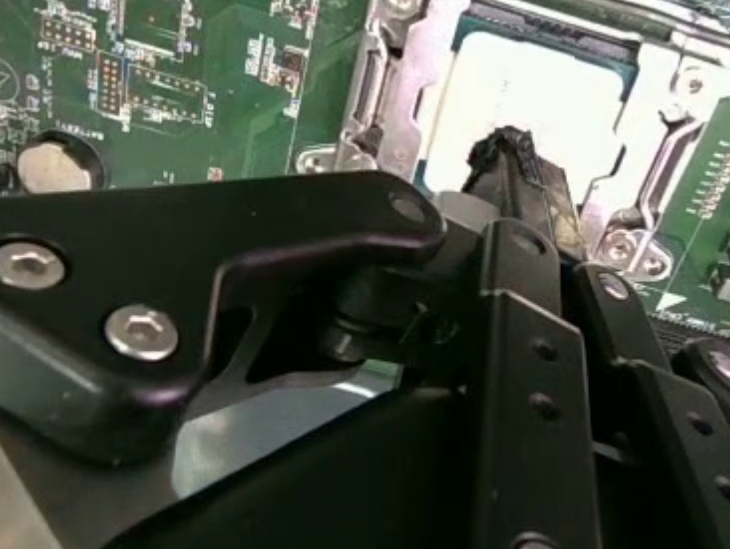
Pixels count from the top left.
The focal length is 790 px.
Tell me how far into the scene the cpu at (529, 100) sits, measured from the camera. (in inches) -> 7.1
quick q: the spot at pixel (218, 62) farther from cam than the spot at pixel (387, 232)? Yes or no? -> yes
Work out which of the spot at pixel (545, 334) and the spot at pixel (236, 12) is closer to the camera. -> spot at pixel (545, 334)
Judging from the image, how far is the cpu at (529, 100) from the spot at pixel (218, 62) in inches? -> 3.1
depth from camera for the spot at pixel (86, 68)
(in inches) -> 8.2
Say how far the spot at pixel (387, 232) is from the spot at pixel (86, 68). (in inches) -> 5.3
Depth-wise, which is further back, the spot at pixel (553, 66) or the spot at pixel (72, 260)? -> spot at pixel (553, 66)
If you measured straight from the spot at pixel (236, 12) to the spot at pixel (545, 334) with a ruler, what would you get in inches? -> 5.1
